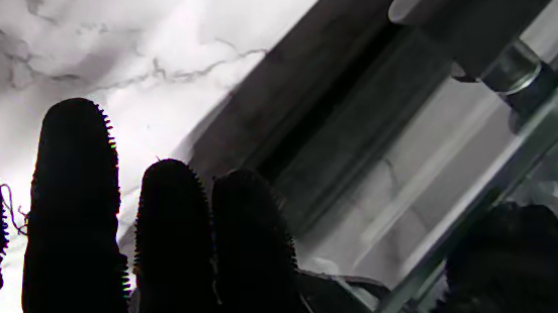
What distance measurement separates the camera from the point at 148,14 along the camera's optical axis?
174 mm

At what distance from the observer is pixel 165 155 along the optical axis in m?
0.240

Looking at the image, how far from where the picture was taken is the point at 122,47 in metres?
0.175

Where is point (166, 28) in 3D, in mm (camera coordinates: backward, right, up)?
(-185, -39, 44)

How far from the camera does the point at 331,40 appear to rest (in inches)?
11.53

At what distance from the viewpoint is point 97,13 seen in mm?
157

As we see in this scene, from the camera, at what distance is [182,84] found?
0.215 meters

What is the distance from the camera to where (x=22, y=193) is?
0.182 m

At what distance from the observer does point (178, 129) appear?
234mm

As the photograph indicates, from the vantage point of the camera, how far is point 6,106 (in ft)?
0.500
